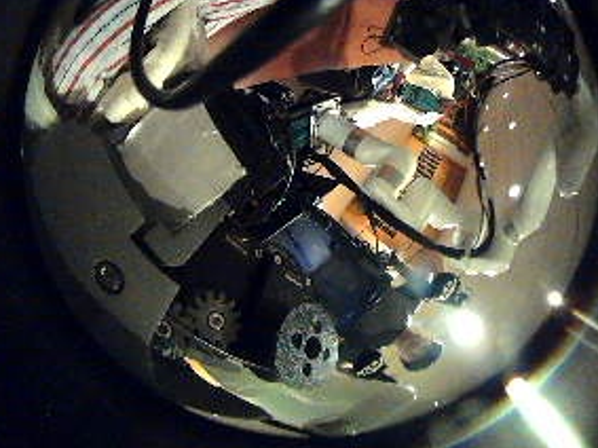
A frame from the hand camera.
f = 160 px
Check the photo: how much farther is pixel (353, 199) than pixel (398, 260)? Reply in plain English.
Just about 168.3 inches.

Is pixel (328, 113) nearer to the point the photo was taken from than pixel (339, 159)?
Yes

9 inches: is pixel (379, 172) farther than that from the camera?
Yes

What depth would a depth sensor at the camera report for pixel (339, 280)? Reply in plain English.
Somewhere near 29.4 inches.

how far away is pixel (419, 72) from the camera in this shot
Reply in plain English.
That's 20.9 inches.

